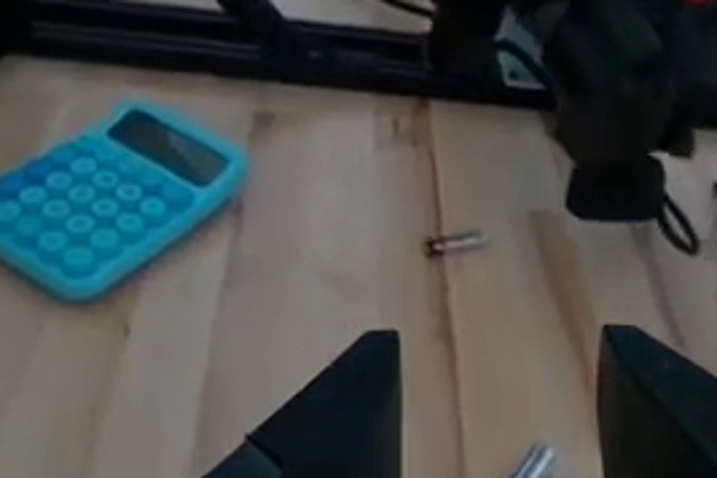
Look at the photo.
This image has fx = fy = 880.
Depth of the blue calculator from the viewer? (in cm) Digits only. 51.9
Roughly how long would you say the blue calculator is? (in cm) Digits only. 15.6
